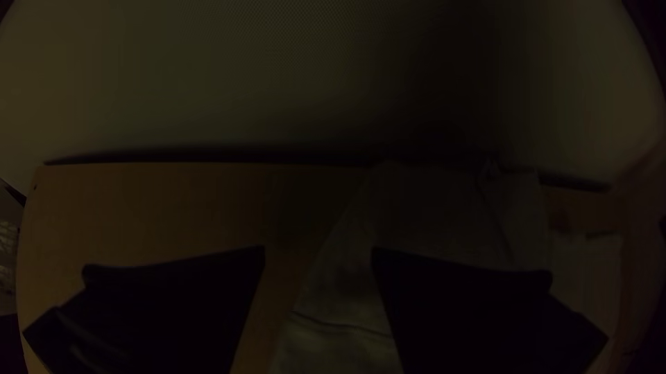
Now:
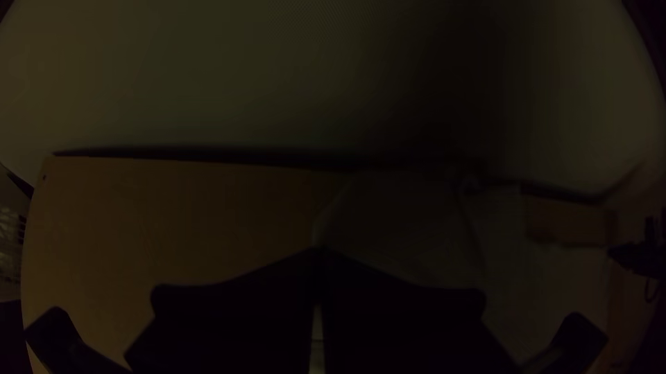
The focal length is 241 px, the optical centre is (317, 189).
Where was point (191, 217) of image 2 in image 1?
[171, 218]
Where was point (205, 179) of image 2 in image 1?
[185, 178]
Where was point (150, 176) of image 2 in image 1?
[131, 178]
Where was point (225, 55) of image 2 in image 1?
[194, 41]
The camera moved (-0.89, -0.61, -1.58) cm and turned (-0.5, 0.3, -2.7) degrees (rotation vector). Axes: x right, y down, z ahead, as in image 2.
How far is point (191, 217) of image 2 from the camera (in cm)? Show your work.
Same point in image 1: (171, 218)
Lens distortion: too large to triangulate
Depth ≈ 14.9 cm
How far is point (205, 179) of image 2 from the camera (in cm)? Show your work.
Same point in image 1: (185, 178)
Lens distortion: too large to triangulate
Depth ≈ 16.0 cm
